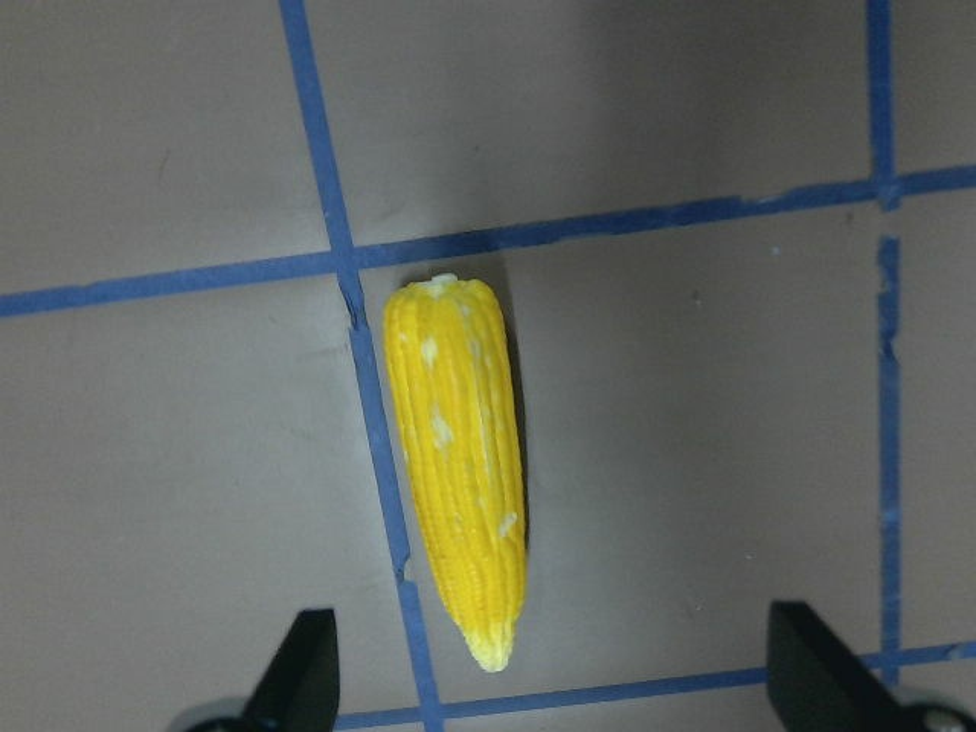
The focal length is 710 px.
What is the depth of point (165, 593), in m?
0.35
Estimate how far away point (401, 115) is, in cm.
29.7
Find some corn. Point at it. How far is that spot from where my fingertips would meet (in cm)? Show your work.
Where the fingertips would meet: at (546, 622), depth ~ 16.0 cm
Corn: at (449, 369), depth ~ 27.8 cm
Forward = object depth - fingertip depth = 27.8 - 16.0 = 11.8 cm
Right of the fingertips ~ -2.9 cm
Down from the fingertips ~ -5.7 cm
Straight-line distance = sqrt(forward**2 + right**2 + down**2) = sqrt(11.8**2 + (-2.9)**2 + (-5.7)**2) = 13.4 cm
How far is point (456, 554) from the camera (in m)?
0.30
